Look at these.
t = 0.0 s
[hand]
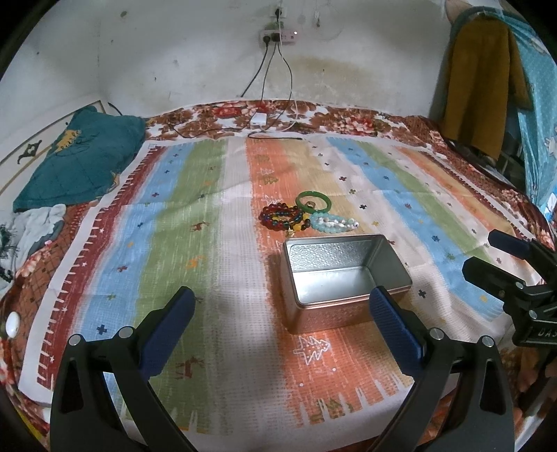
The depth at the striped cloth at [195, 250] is three hundred seventeen millimetres.
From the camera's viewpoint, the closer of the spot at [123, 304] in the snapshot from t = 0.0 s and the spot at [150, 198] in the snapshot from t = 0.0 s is the spot at [123, 304] in the snapshot from t = 0.0 s.
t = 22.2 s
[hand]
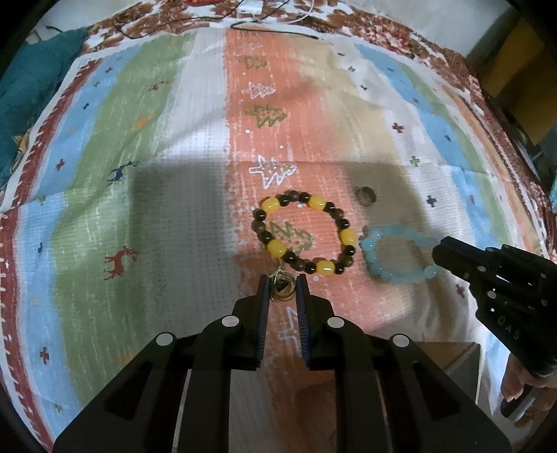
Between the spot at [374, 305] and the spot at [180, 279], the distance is one hundred fifty-seven millimetres.
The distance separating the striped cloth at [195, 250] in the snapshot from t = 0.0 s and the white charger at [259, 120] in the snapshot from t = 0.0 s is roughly seven hundred forty-one millimetres.
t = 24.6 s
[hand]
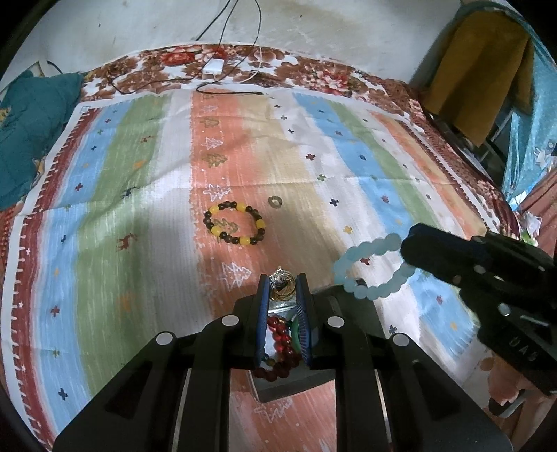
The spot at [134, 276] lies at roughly two hundred twelve millimetres from the camera.
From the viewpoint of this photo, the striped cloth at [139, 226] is two hundred forty-nine millimetres away.
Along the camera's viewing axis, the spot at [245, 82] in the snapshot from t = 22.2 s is two hundred twenty-eight millimetres out.
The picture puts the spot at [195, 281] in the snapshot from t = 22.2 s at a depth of one hundred forty-three millimetres.
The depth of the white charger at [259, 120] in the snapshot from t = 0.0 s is eight hundred fifty-one millimetres.
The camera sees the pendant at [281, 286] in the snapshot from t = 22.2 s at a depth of one hundred twenty-four millimetres.
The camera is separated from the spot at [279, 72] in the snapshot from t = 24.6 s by six hundred fifty-four millimetres.
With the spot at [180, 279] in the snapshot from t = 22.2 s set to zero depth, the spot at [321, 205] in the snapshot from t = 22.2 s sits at thirty-eight millimetres.
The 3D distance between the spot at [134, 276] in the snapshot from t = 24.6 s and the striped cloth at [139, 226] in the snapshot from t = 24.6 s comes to seventy-four millimetres.
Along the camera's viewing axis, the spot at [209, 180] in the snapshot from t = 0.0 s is four hundred eighty-five millimetres out.
